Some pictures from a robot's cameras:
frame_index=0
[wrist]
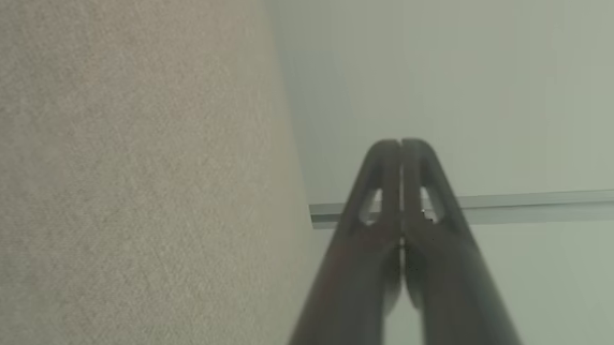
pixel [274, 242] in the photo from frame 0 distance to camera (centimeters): 43.7
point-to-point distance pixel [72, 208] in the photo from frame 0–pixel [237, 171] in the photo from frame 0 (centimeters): 15.3
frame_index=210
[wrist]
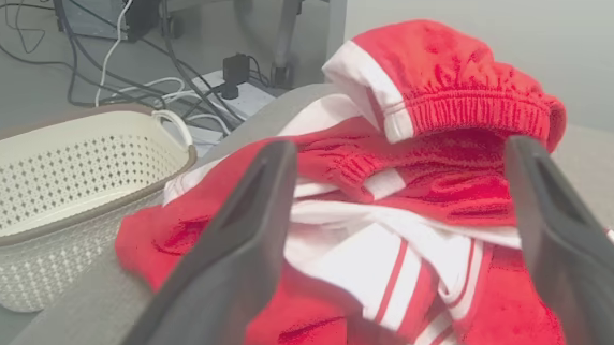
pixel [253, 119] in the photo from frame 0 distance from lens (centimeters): 40.1
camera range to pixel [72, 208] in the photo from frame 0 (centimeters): 21.9
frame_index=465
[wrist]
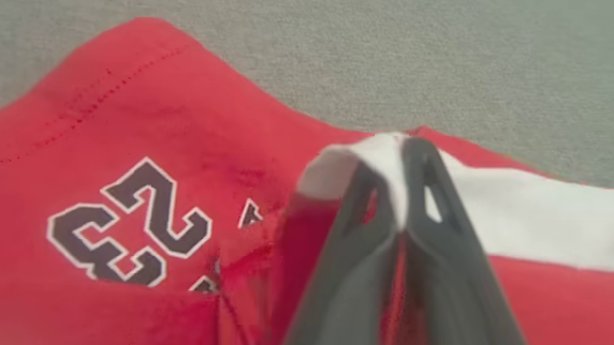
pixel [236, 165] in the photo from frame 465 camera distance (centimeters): 17.7
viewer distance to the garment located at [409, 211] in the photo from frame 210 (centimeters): 25.3
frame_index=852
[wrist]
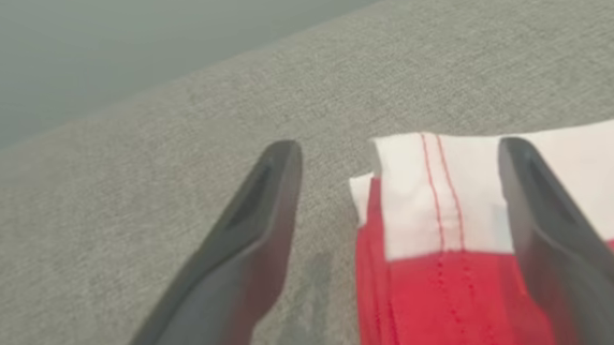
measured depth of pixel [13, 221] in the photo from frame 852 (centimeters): 18.8
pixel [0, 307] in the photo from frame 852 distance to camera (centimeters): 16.5
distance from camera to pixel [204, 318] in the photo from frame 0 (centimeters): 32.2
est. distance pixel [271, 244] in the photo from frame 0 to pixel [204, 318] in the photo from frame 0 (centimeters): 11.6
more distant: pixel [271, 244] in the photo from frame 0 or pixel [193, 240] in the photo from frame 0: pixel [271, 244] in the photo from frame 0
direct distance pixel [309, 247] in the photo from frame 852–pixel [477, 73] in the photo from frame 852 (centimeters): 9.0
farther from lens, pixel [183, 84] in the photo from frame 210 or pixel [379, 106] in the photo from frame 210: pixel [183, 84] in the photo from frame 210
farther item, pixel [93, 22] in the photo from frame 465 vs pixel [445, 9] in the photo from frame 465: pixel [445, 9] in the photo from frame 465
